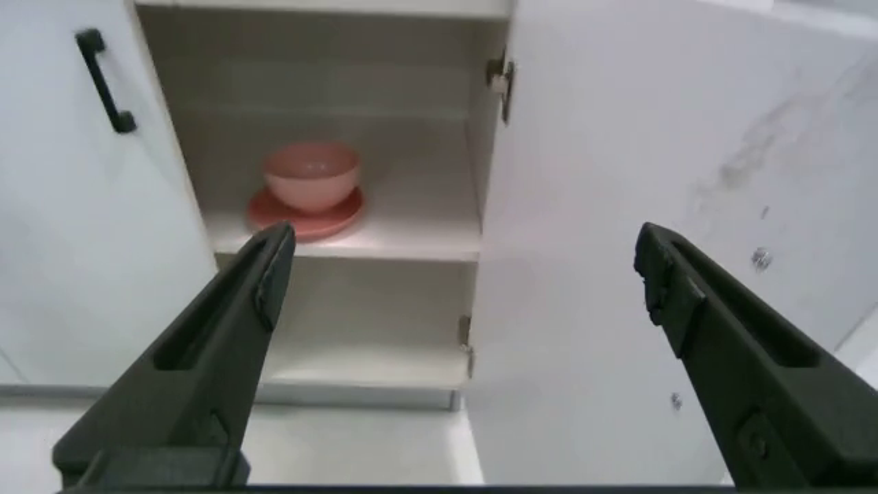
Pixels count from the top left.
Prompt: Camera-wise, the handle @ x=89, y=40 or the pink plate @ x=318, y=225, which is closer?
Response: the handle

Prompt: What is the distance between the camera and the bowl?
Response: 704 mm

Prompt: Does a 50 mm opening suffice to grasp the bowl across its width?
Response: no

